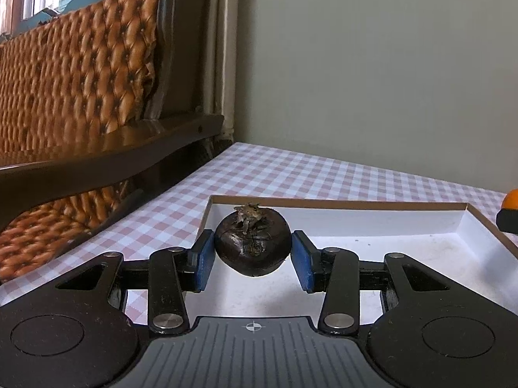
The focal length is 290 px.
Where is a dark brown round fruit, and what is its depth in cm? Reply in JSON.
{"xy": [253, 240], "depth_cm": 13.1}
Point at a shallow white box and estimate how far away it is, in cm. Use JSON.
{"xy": [402, 240], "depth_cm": 30.7}
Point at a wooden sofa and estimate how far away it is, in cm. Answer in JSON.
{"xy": [71, 85], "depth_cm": 57.3}
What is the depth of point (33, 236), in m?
0.478
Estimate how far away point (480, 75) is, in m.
0.433
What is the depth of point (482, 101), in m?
0.447
